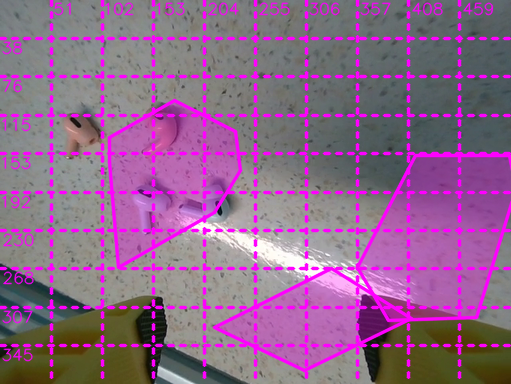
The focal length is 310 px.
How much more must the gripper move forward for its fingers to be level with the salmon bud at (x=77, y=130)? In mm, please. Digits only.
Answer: 124
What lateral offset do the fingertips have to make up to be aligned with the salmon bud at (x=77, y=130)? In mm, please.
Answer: left by 115
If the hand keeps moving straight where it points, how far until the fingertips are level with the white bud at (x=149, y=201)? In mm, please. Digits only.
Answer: 99
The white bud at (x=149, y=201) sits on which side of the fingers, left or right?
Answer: left
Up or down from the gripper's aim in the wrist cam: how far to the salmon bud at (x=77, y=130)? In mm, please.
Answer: up by 22
